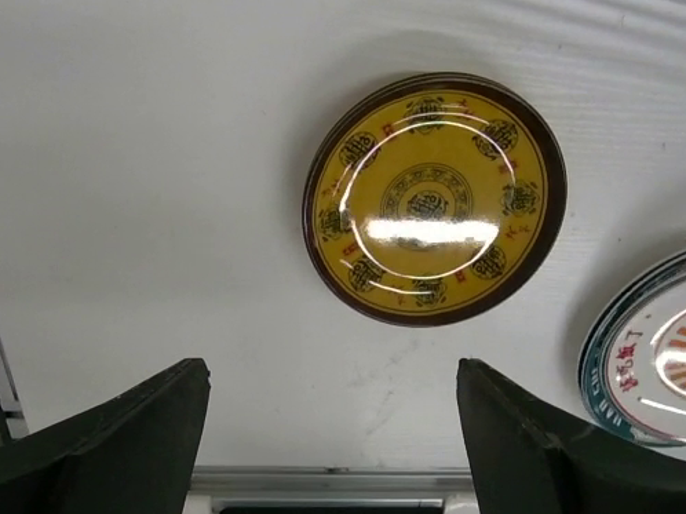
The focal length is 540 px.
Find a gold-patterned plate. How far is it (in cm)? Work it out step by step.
Location: (435, 193)
Edge pixels: (313, 259), (553, 139)
Span in the image = √((553 − 313)² + (259 − 139)²) = 268 px
Actual span ≈ 14.8 cm
Distance = focal length × actual span / span in the image = 540 × 14.8 / 268 = 29.8 cm
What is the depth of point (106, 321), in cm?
36.1
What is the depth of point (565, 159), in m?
0.323
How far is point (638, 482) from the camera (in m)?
0.063
